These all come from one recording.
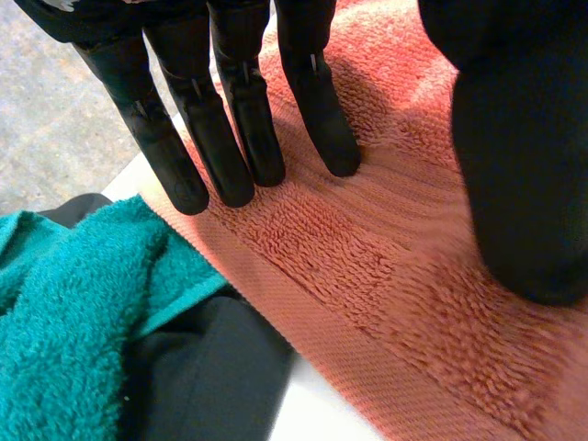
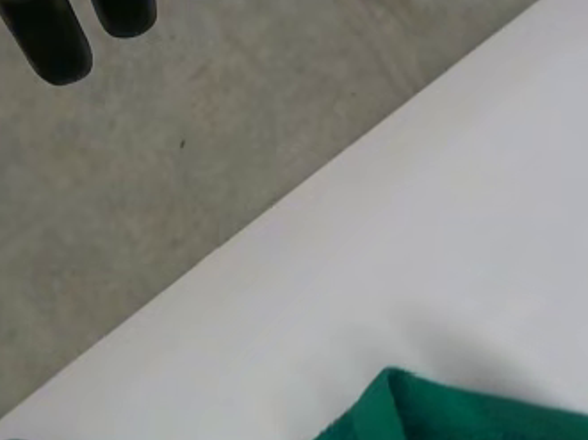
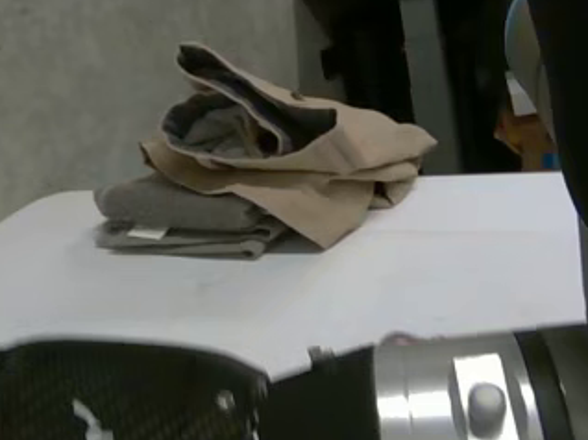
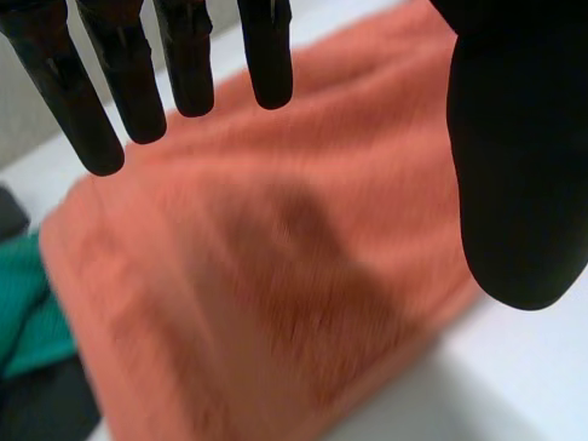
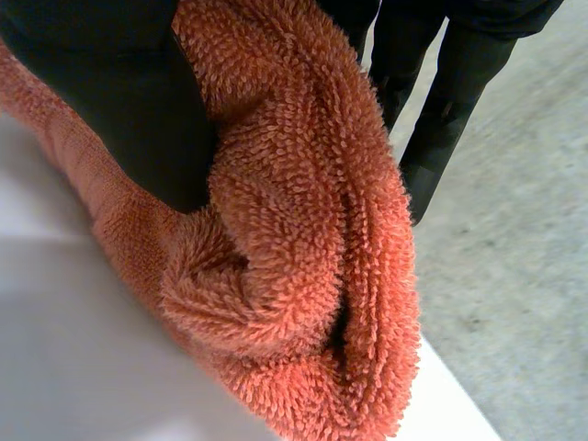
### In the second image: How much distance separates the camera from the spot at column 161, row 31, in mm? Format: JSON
{"answer_mm": 641}

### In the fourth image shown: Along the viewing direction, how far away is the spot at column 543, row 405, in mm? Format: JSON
{"answer_mm": 178}

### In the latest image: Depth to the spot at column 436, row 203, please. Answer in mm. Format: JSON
{"answer_mm": 584}

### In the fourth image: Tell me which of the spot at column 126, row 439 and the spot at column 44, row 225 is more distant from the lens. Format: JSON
{"answer": "spot at column 44, row 225"}

